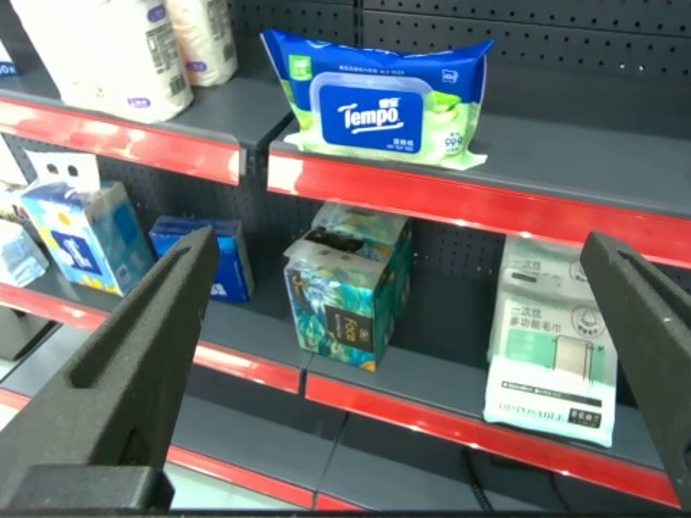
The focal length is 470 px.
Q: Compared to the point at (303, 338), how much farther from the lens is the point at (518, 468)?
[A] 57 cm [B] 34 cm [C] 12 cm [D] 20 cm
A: [D]
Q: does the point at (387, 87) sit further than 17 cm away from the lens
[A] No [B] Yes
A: [B]
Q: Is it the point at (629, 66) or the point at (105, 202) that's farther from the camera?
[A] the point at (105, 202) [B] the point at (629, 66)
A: [A]
